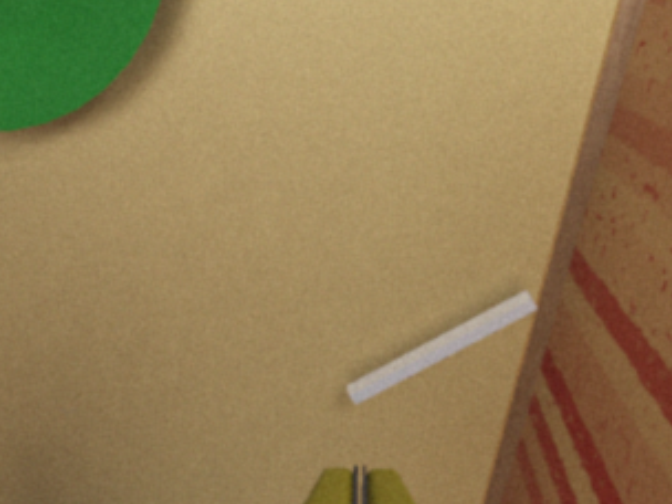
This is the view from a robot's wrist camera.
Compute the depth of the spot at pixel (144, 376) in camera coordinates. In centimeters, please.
Approx. 30 cm
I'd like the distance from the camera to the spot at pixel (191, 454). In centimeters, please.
Approx. 32 cm
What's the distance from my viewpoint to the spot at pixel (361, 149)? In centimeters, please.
Approx. 27 cm
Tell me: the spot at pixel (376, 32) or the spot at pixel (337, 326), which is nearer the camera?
The spot at pixel (376, 32)
